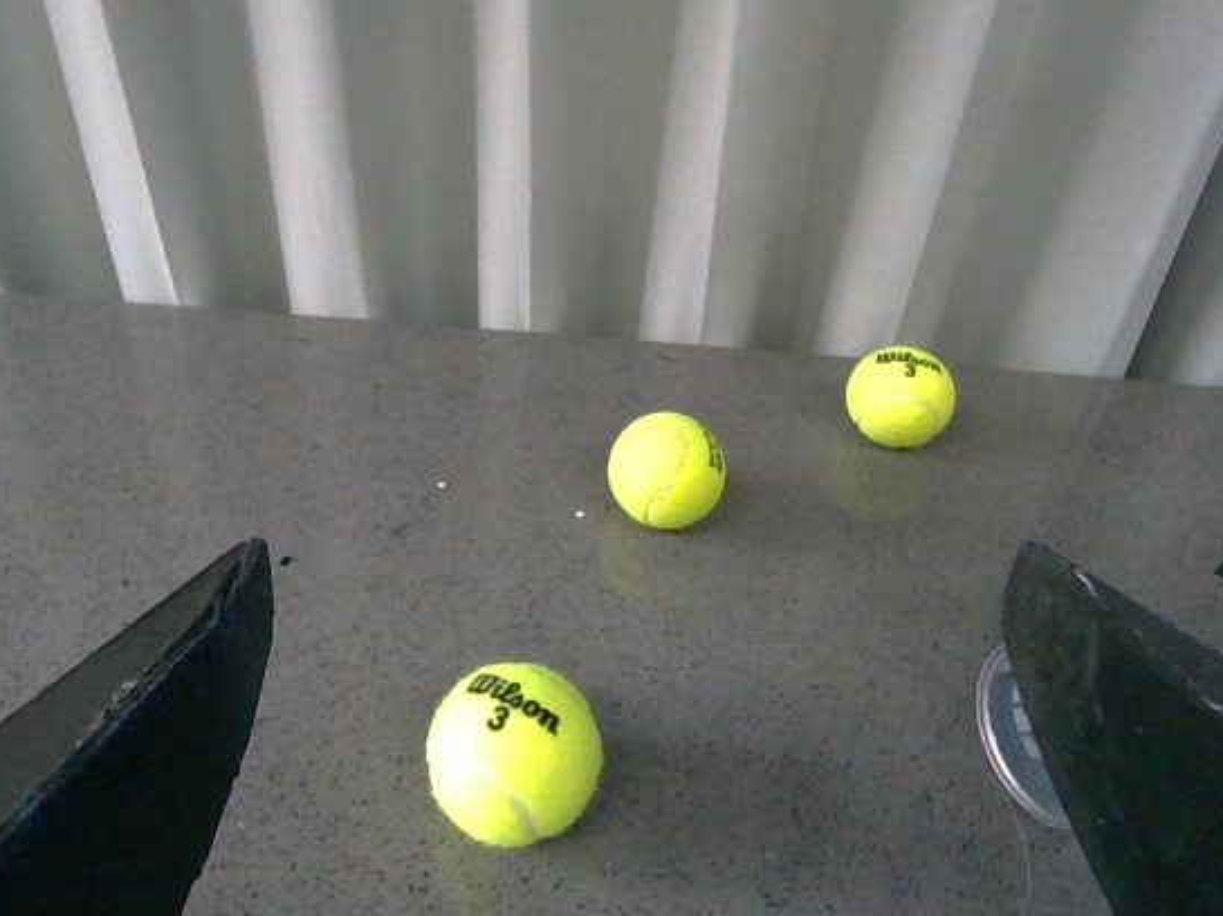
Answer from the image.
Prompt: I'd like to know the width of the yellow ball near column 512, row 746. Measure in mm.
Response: 64

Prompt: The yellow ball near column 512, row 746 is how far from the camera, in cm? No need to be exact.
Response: 32

